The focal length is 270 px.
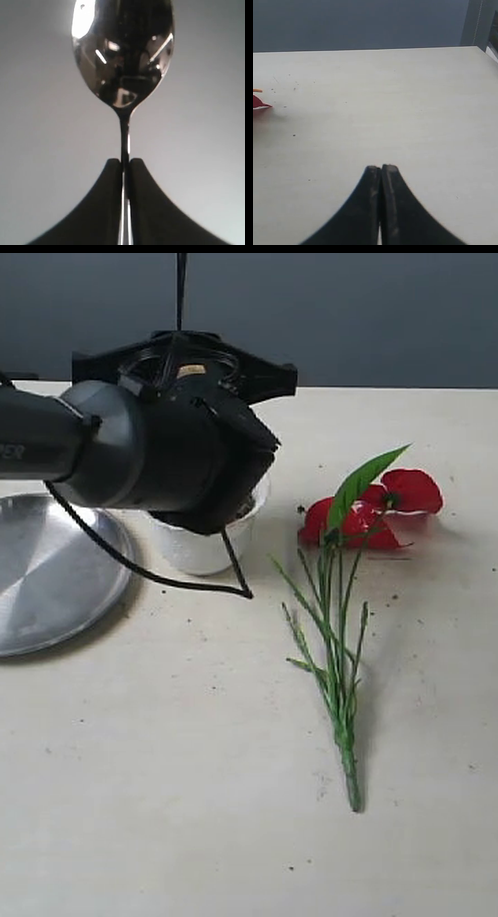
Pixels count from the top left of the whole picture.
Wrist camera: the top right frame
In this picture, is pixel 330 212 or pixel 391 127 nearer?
pixel 330 212

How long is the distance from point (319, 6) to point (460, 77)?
49.7 cm

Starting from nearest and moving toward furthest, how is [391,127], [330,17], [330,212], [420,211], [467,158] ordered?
[420,211], [330,212], [467,158], [391,127], [330,17]

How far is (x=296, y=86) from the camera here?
50.2 centimetres

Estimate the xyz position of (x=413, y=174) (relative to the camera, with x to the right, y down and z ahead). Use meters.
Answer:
(0.047, 0.064, 0.341)

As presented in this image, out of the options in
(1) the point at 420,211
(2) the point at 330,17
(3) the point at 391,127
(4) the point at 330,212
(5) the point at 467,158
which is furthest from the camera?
(2) the point at 330,17

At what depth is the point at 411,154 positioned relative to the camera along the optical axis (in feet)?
1.205

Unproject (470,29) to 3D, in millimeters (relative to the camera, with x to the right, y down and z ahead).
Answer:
(324, -318, 925)

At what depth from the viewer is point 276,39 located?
845mm

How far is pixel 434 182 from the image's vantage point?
0.332m

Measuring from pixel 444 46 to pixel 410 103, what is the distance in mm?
561

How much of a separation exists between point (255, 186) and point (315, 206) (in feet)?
0.263

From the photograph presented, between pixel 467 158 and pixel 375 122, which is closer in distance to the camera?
pixel 467 158

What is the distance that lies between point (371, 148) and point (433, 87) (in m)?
0.197

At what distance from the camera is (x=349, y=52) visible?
61.9 centimetres

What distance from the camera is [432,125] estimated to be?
415mm

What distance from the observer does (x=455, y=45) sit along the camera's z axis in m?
0.947

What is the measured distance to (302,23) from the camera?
0.826 metres

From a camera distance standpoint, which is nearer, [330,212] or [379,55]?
[330,212]

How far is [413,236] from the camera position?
6.8 cm

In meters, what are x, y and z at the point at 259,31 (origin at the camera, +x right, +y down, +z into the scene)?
(-0.346, -0.269, 0.824)

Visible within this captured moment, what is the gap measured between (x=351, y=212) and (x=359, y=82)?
0.447 metres

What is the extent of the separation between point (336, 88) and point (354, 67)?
8.7 cm
